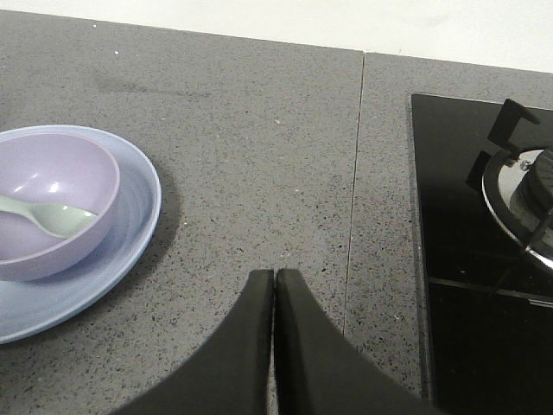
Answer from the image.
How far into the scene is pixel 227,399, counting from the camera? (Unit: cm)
6.0 cm
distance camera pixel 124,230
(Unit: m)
0.356 m
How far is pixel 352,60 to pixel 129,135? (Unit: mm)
325 mm
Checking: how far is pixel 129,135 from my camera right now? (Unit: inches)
18.4 in
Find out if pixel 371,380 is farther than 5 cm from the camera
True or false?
True
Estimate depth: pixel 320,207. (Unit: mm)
399 mm
